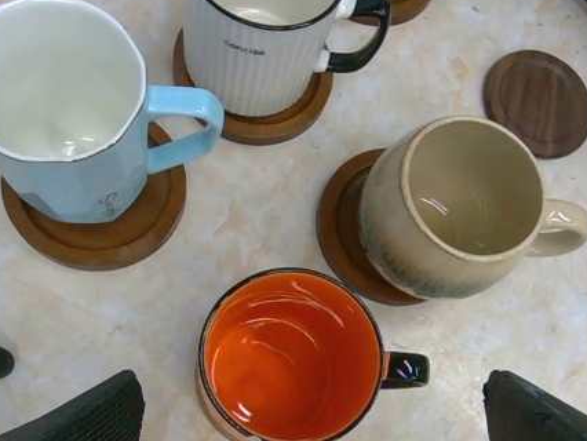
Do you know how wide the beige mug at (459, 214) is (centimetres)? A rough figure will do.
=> ~10 centimetres
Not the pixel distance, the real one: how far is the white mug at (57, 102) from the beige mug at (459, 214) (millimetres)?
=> ~246 millimetres
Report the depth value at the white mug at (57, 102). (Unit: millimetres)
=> ~329 millimetres
